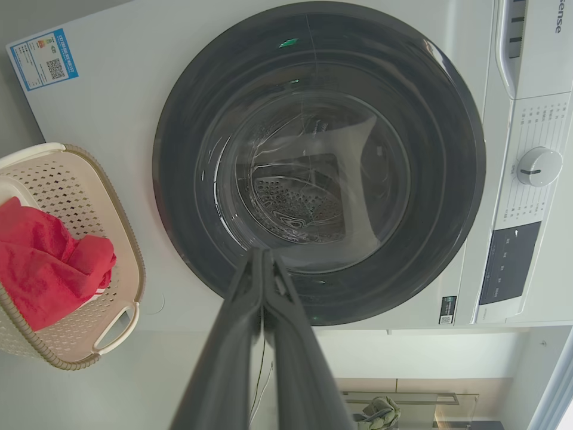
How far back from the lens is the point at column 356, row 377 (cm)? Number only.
319.2
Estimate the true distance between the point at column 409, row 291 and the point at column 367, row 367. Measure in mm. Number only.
3104
